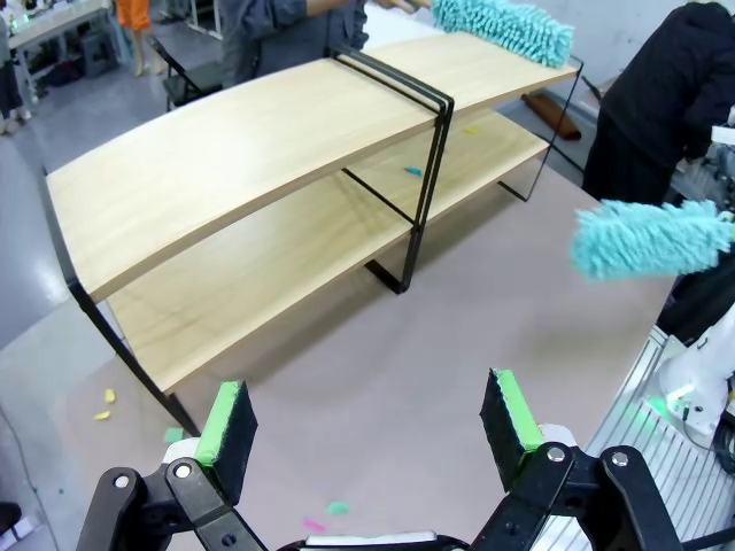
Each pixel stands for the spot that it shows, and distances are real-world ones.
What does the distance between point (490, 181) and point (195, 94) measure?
1238 mm

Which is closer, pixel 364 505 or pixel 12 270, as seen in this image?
pixel 364 505

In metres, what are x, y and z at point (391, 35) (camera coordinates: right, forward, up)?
(0.098, 1.510, 1.017)

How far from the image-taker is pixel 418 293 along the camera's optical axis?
710 millimetres

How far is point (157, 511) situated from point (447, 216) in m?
0.803

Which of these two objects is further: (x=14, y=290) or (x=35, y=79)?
(x=35, y=79)

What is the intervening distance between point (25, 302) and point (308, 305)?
1708 millimetres

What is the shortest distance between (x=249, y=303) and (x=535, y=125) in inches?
101.52

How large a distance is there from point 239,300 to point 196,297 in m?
0.055

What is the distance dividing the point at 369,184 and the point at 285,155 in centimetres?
27.1

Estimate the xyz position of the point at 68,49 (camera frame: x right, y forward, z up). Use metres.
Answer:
(-2.772, 2.696, 2.150)

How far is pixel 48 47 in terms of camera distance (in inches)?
100.92

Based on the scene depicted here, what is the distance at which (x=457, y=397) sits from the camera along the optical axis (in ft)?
1.962

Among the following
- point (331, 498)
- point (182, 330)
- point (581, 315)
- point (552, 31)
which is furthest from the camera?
point (581, 315)

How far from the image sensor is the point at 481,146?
72.8cm

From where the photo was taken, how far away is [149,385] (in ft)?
1.231

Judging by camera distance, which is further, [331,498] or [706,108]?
[706,108]

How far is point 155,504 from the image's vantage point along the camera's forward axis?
3.21 inches

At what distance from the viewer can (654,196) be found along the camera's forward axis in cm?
107.5

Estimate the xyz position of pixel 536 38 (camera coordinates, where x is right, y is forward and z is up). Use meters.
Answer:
(0.286, 0.578, 0.410)

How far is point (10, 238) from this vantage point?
1691 millimetres

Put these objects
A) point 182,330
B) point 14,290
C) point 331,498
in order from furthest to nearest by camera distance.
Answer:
point 14,290 > point 331,498 > point 182,330

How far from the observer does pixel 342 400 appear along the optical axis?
582mm
